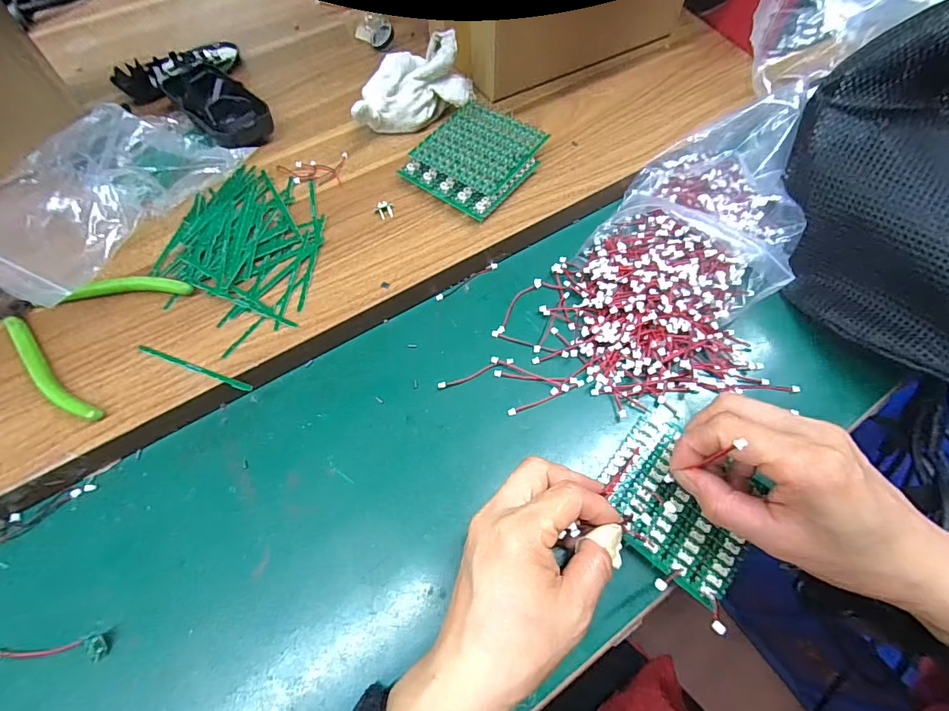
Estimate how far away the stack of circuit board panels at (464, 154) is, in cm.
36.5
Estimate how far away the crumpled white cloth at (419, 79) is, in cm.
38.3
